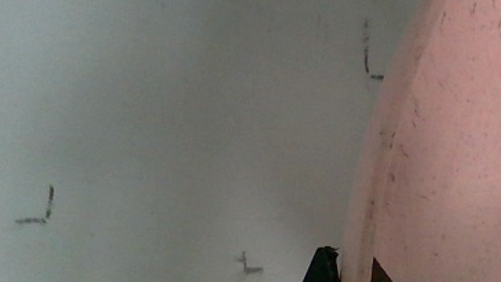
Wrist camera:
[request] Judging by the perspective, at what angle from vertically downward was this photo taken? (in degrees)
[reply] 15
